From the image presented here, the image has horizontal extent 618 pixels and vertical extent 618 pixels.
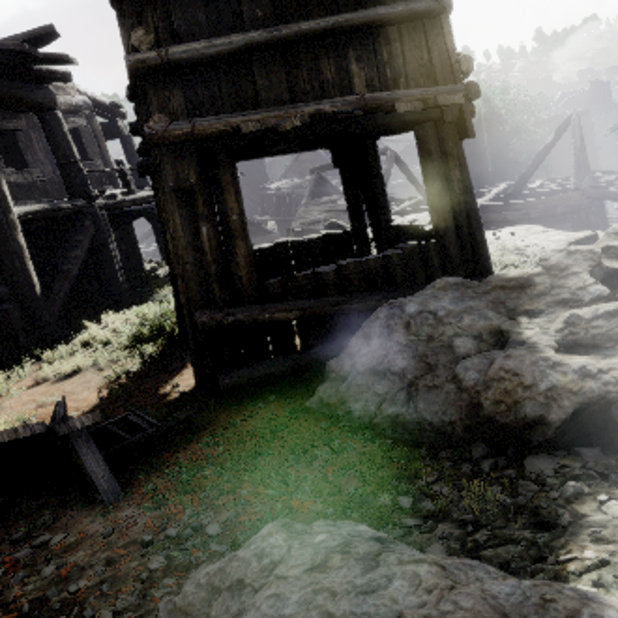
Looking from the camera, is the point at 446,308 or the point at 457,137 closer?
the point at 446,308

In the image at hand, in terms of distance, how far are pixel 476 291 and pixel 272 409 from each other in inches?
92.7

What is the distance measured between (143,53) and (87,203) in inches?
289

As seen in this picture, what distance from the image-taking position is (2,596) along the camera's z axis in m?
4.33

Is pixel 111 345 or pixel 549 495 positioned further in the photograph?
pixel 111 345

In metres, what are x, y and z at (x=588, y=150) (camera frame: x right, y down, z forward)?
(21.96, -12.41, 43.41)

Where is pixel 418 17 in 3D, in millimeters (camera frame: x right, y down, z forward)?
(1299, -3440, 6701)

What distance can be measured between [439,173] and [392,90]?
117 cm

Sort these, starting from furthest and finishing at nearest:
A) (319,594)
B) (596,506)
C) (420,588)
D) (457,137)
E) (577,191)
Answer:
(577,191) → (457,137) → (596,506) → (319,594) → (420,588)

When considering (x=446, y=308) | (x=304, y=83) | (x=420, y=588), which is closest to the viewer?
(x=420, y=588)

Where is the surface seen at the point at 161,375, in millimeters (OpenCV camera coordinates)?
(-1844, 829, 8300)

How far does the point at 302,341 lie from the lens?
705 cm

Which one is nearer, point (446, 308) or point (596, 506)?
point (596, 506)

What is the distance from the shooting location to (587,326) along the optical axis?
4589mm

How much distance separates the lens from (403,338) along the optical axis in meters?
5.63

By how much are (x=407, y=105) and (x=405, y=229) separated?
11.0 ft

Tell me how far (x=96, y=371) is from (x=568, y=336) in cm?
681

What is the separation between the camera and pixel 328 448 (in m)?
5.17

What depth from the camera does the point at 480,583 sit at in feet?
7.16

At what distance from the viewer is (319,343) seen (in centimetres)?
700

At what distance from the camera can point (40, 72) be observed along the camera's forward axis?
11969 millimetres

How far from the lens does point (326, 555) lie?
8.60 ft

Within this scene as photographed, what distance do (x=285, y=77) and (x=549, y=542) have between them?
5.25 metres
